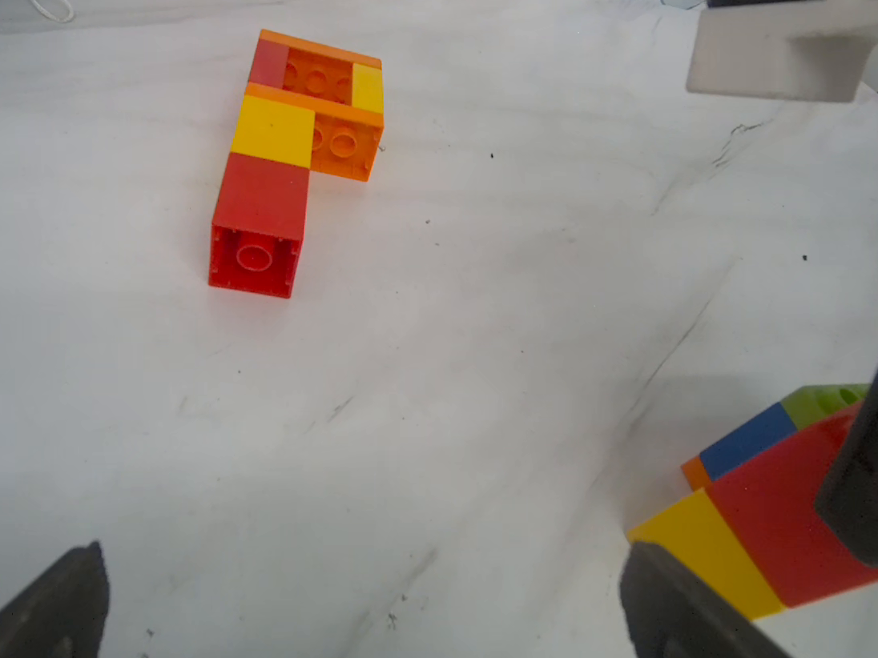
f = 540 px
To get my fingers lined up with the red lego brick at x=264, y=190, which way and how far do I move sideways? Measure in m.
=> 0.038 metres to the left, more or less.
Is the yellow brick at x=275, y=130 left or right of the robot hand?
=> Left, I think.
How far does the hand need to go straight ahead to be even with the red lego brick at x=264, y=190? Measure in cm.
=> 12.8 centimetres ahead.
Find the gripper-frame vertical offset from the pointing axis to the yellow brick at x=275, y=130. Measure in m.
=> It's 0.037 metres up in the gripper's frame.
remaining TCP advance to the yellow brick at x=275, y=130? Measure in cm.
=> Around 16.2 centimetres forward.
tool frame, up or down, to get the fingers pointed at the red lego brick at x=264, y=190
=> It's up in the gripper's frame.
